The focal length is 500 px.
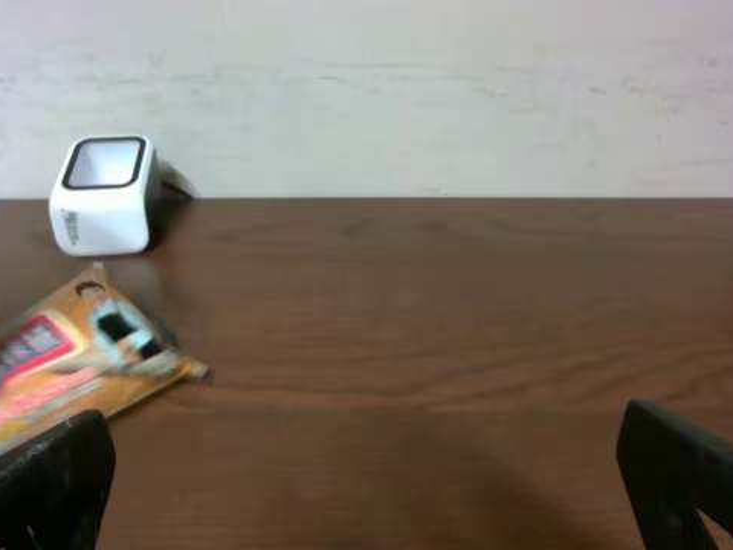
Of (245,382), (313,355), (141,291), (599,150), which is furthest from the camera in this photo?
(599,150)

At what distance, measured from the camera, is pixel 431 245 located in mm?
499

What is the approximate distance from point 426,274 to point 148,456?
270mm

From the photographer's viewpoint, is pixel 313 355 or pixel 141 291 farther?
pixel 141 291

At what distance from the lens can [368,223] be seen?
0.540 m

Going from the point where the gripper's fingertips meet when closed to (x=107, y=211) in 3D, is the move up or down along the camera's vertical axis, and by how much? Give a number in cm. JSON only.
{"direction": "up", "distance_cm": 9.4}

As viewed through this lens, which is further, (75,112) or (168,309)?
(75,112)

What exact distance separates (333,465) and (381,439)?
33 millimetres

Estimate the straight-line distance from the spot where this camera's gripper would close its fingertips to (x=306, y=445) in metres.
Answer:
0.208

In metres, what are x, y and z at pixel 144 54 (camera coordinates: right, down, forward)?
(-0.237, -0.236, 0.520)

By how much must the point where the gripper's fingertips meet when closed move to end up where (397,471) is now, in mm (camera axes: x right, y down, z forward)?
(19, 74, 179)

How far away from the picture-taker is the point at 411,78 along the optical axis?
1.776 feet

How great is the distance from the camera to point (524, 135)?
1.893 feet

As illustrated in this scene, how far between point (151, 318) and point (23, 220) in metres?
0.279

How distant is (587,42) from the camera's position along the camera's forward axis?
0.528 meters

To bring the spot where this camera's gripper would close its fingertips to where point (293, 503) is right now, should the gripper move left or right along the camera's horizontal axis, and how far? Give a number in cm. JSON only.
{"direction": "left", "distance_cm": 3.6}

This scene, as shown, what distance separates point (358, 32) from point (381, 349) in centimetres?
34.4

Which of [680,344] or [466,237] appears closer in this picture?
[680,344]

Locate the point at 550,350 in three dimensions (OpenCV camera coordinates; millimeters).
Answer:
(134, 55, 363)

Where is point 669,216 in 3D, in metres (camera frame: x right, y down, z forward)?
(0.342, -0.066, 0.561)

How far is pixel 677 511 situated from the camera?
0.271 feet

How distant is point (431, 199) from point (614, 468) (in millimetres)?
382

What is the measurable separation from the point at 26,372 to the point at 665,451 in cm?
34.0

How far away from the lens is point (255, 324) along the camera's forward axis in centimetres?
38.8

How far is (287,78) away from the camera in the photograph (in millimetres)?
538

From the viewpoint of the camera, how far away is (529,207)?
0.580 meters

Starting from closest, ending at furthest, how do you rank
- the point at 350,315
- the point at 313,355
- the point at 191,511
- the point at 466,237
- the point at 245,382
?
1. the point at 191,511
2. the point at 245,382
3. the point at 313,355
4. the point at 350,315
5. the point at 466,237
